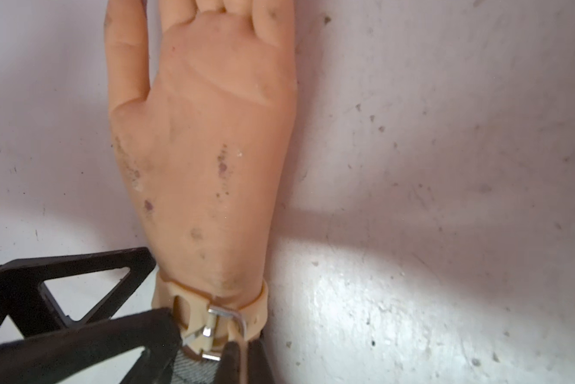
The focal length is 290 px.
<question>Distance the end effector must still advance to draw even with the small metal buckle at pixel <212, 320> (centimetres)?</question>
<answer>2.3 cm</answer>
<question>how far sideways is the small metal buckle at pixel <212, 320> from the tool tip
Measure in centimetres.</question>
<answer>left 1.8 cm</answer>
